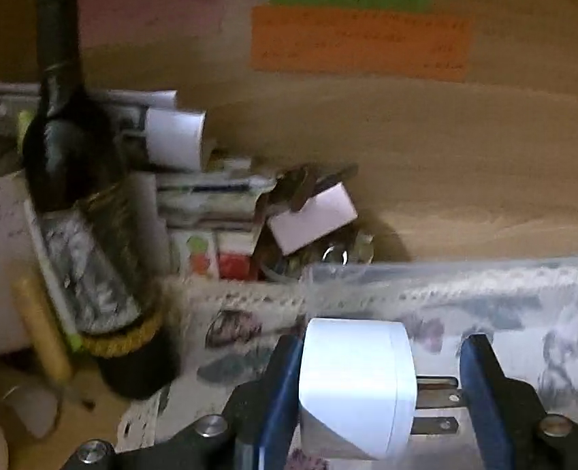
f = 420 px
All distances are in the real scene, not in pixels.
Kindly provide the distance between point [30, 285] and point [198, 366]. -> 14.6 centimetres
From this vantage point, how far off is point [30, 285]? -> 27.5 centimetres
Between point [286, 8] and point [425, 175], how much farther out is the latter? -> 7.3 centimetres
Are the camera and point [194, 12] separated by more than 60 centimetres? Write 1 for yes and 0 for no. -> 0
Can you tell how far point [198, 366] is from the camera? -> 30.9 centimetres
